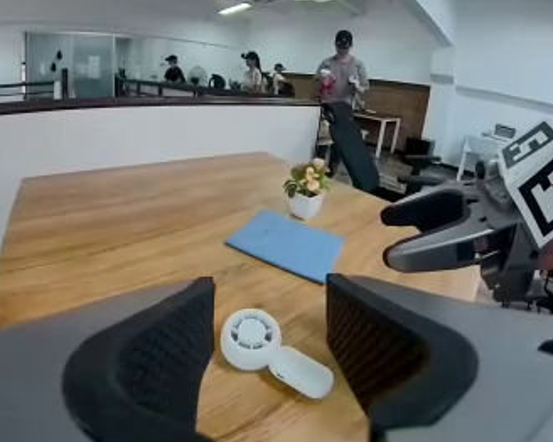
Operator: camera distance: the spot at pixel 122,7 less than the spot at pixel 449,29? True or false?
Robot: false
Operator: camera distance: the spot at pixel 491,113 less than the spot at pixel 189,157? True or false?
Robot: false
Operator: camera distance: the spot at pixel 471,113 less than the spot at pixel 179,366? True or false?
Robot: false
Operator: how far between the spot at pixel 179,366 and the spot at pixel 491,113
(Unit: feet)
Robot: 16.1 feet
Operator: Checking: how far is the spot at pixel 452,41 from my camera right now in feet?
Robot: 9.3 feet
Operator: Estimate how far the spot at pixel 449,29 lies from the spot at pixel 452,41 in the physical scene. (Unit: feet)
Robot: 1.0 feet
